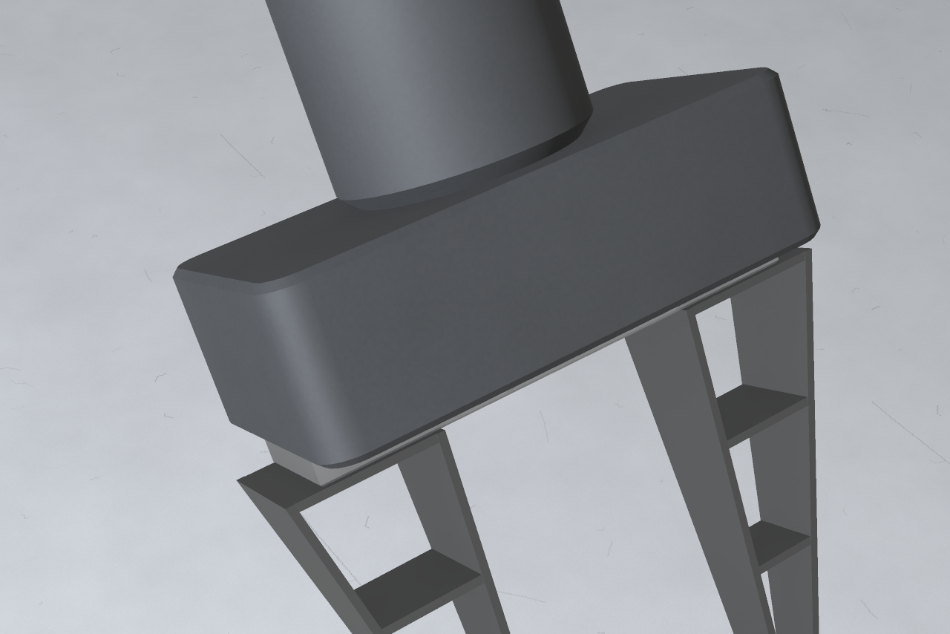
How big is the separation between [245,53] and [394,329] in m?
0.606

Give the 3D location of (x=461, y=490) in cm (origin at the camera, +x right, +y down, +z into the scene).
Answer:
(-0.2, 2.9, 24.9)

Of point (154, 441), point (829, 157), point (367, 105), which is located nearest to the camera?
point (367, 105)

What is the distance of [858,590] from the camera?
56.3cm

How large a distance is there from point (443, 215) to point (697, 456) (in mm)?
85

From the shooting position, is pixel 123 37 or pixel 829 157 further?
pixel 123 37

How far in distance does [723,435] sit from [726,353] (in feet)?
1.249

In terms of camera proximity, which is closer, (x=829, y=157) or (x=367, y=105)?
(x=367, y=105)

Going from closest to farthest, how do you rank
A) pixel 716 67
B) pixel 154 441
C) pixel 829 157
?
pixel 154 441 → pixel 829 157 → pixel 716 67

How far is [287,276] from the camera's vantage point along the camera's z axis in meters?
0.217

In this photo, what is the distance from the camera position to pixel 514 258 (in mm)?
232

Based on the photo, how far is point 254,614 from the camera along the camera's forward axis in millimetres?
554

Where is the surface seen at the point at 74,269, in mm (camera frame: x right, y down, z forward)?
(-184, -22, 683)

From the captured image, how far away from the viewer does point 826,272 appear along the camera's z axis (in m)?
0.686

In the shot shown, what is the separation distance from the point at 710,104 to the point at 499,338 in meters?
0.054

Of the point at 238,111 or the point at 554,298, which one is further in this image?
the point at 238,111

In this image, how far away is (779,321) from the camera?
0.940 ft

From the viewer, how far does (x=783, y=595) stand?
0.300 metres

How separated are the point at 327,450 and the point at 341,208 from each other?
56mm

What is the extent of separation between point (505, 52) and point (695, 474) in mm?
97

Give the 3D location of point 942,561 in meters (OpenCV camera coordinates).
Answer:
(0.180, 0.094, 0.573)

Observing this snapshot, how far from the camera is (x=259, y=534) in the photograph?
0.579m

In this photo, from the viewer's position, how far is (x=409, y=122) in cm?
23.4
